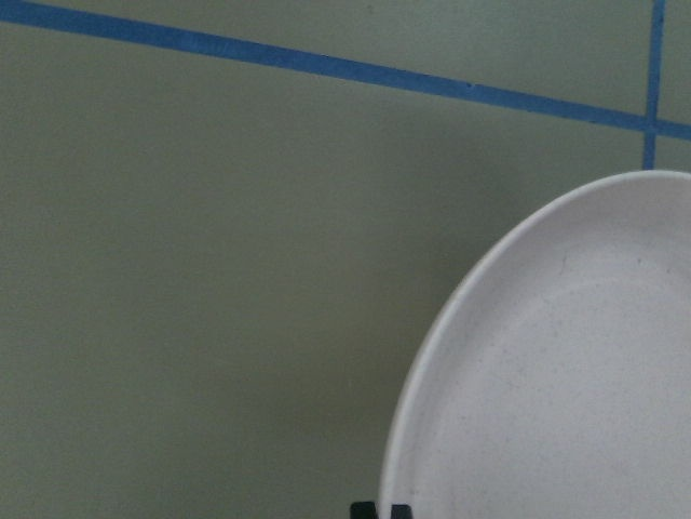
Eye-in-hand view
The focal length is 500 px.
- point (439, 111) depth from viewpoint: 11 inches.
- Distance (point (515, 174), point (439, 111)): 2 inches.
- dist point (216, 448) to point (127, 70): 7 inches.
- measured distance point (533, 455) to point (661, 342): 3 inches.
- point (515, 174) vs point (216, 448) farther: Point (515, 174).
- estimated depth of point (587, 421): 7 inches.
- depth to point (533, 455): 7 inches.
